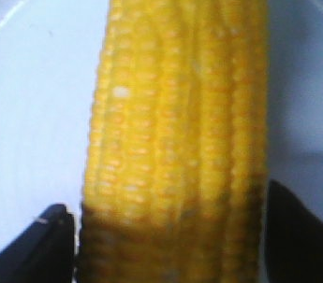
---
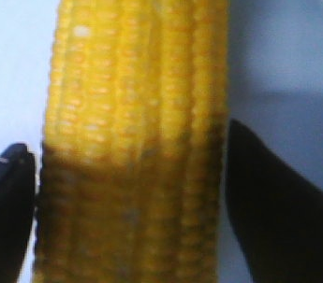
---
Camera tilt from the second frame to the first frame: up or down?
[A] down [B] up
B
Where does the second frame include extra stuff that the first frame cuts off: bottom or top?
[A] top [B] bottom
B
